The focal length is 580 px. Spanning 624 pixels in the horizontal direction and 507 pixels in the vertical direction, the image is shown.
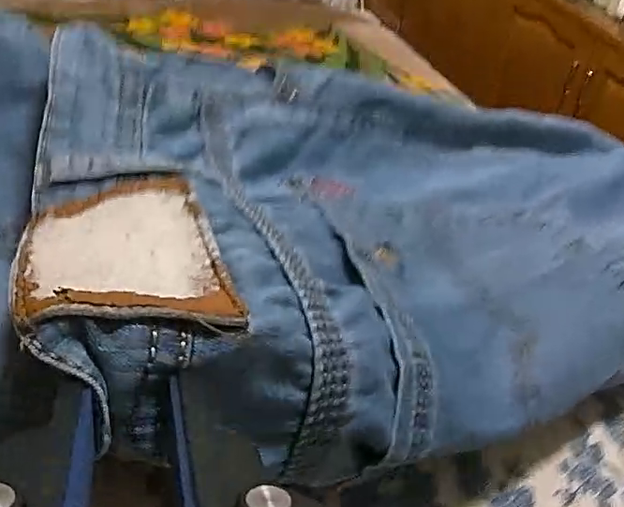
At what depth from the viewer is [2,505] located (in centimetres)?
6.4

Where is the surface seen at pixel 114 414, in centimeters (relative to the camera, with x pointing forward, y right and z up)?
(10.7, -3.8, -3.2)

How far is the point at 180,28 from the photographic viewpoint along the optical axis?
1.130 metres

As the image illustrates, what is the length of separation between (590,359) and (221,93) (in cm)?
18.8

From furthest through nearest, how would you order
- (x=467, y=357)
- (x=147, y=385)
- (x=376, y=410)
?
(x=467, y=357)
(x=376, y=410)
(x=147, y=385)

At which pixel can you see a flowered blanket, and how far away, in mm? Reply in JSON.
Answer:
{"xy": [231, 37], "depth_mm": 1158}

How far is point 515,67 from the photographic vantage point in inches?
63.17

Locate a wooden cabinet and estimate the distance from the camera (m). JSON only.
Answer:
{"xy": [569, 60], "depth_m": 1.427}

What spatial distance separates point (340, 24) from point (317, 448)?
1.438 m

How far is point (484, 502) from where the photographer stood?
0.217 meters

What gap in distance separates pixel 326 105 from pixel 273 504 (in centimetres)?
21.5

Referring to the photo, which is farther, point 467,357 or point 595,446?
point 595,446

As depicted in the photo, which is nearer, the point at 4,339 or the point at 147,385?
the point at 147,385

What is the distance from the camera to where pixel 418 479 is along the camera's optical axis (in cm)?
21.7

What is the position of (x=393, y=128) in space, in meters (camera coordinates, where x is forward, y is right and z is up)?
(0.273, 0.041, 0.059)

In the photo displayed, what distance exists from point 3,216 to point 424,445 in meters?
0.163

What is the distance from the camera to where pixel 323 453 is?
0.451 ft

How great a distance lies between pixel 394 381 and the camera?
150mm

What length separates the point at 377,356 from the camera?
0.148 meters
